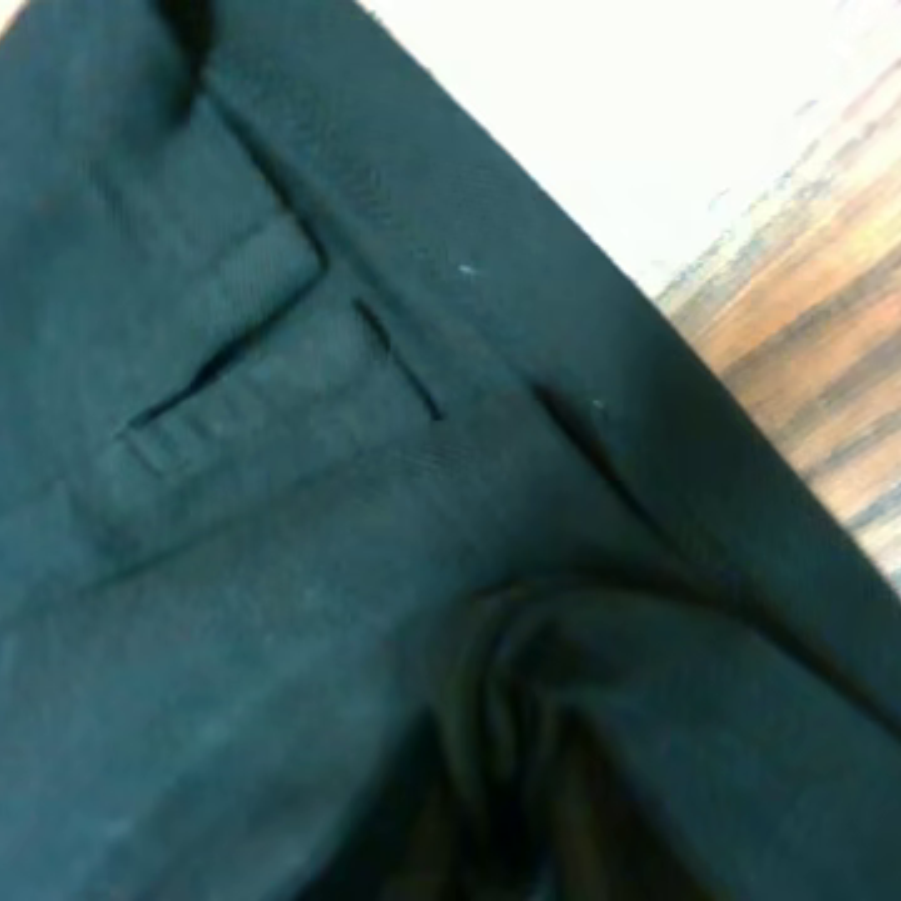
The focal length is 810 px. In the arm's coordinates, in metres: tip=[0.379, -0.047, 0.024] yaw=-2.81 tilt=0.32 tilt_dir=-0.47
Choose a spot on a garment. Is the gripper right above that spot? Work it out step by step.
Garment: pixel (286, 574)
Where the gripper would land: (541, 651)
Gap right in the picture ≈ -0.042 m
Gap up in the picture ≈ 0.006 m
Picture right, in the arm's axes = (cos(yaw), sin(yaw)) = (cos(-2.81), sin(-2.81)) = (-0.946, -0.326)
Picture up, in the arm's axes = (-sin(yaw), cos(yaw)) = (0.326, -0.946)
Move = gap right * picture right + gap up * picture up = -0.042 * (-0.946, -0.326) + 0.006 * (0.326, -0.946) = (0.042, 0.008) m
Target = tip + move = (0.379, -0.047) + (0.042, 0.008) = (0.421, -0.039) m
Distance to move = sqrt(0.042^2 + 0.008^2) = 0.043 m
Lined up (within 0.02 m)? 0.043 >= 0.02, so no
